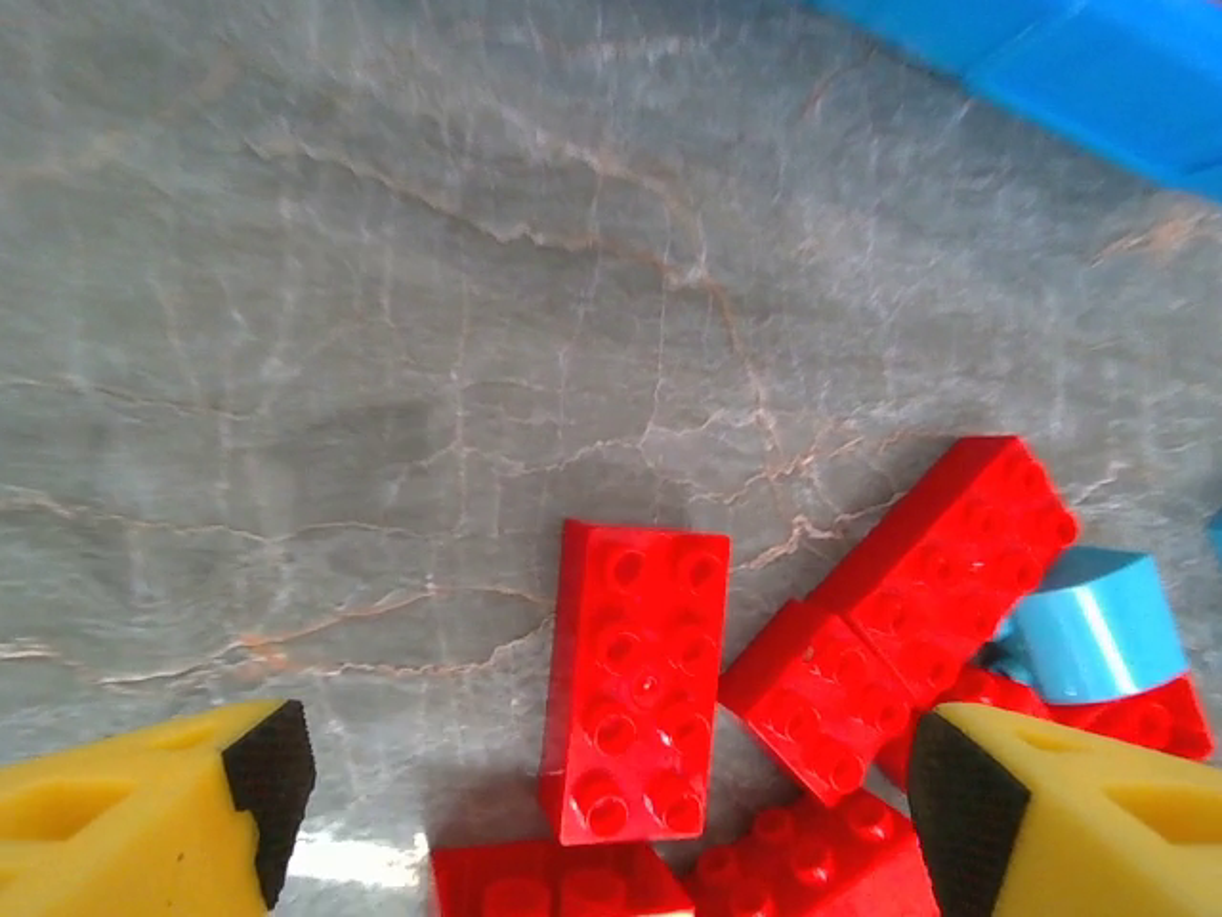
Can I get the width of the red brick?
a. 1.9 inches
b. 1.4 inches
b. 1.4 inches
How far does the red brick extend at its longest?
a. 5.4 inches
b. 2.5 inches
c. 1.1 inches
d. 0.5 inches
b. 2.5 inches
